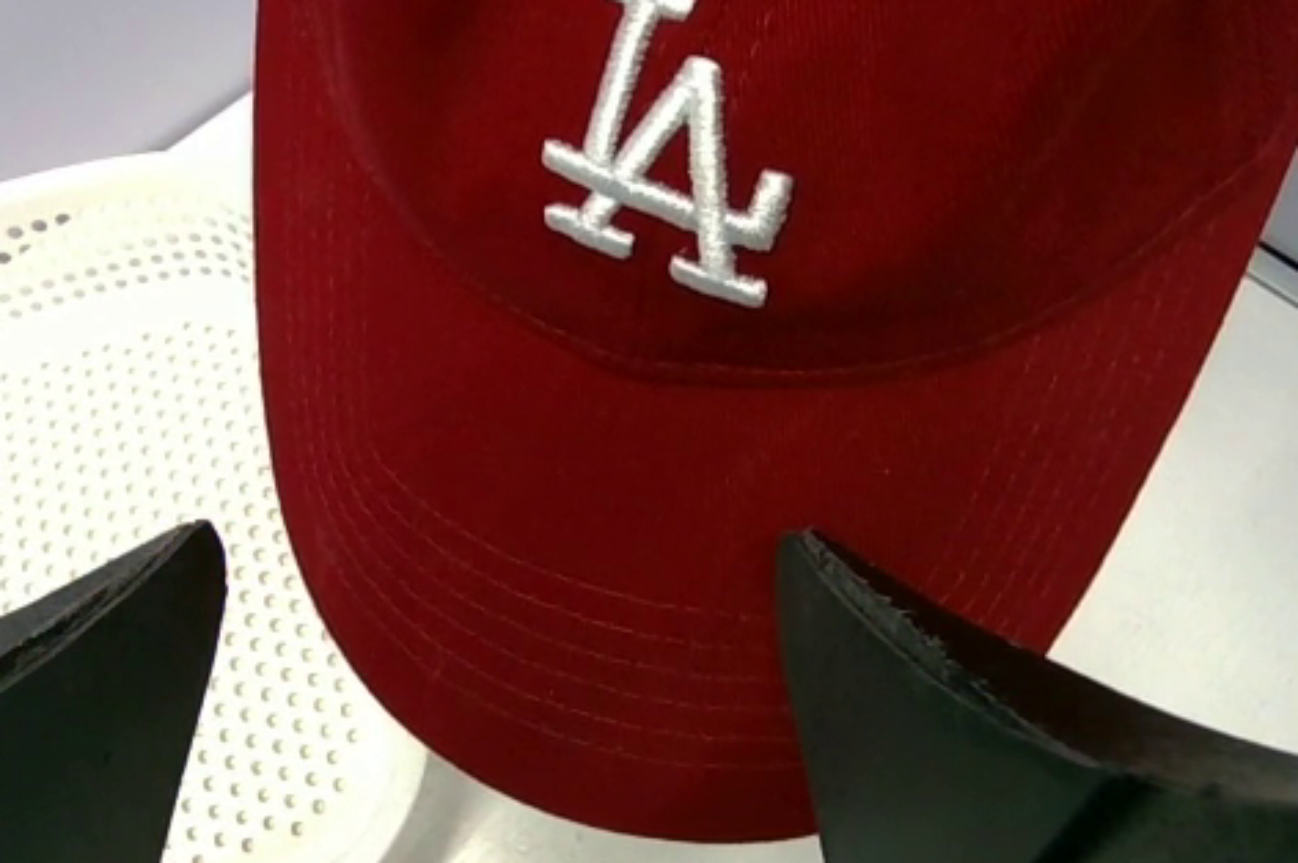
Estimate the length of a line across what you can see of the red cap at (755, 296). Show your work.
Real span ≈ 14.0 cm
Opposite edges: (257, 296), (1233, 296)
Span in the image = 1233 - 257 = 976 px
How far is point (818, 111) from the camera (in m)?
0.12
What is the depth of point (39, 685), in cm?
9.5
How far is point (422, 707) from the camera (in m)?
0.17
